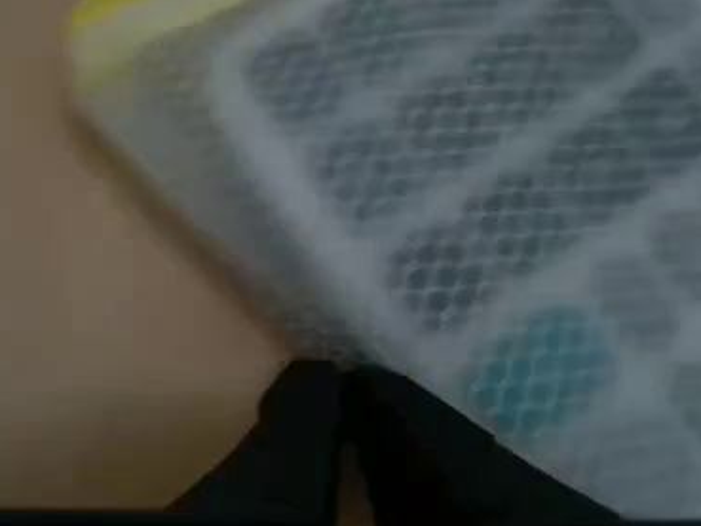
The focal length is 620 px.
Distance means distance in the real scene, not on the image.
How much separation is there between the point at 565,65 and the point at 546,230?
38 millimetres

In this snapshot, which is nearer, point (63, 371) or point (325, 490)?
point (325, 490)

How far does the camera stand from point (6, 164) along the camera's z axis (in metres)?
0.108

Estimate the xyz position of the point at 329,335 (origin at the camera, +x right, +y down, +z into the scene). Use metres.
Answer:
(-0.004, 0.013, 0.112)

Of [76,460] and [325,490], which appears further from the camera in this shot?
[76,460]

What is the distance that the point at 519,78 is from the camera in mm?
131

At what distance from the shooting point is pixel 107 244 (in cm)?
11.0

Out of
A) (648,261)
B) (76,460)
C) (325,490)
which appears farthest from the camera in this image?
(648,261)

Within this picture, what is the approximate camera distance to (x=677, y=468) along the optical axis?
4.48 inches

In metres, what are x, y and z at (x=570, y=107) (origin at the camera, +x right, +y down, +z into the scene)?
(0.045, -0.032, 0.132)

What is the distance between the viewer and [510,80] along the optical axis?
0.131 m

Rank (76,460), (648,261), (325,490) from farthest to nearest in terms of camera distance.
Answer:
1. (648,261)
2. (76,460)
3. (325,490)

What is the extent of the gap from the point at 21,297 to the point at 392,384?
2.55 inches

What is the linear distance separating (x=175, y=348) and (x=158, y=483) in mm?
23

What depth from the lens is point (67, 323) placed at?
0.103 metres

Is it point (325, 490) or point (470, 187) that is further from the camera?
point (470, 187)

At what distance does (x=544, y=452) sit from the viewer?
10.7 cm

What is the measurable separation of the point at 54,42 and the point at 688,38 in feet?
0.439

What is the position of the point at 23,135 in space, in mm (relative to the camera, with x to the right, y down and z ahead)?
(-61, -24, 111)

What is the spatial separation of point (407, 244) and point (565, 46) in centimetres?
5.8

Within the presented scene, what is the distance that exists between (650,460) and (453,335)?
0.041 m

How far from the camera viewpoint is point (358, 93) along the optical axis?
12.4cm

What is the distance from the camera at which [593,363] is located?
0.116 meters
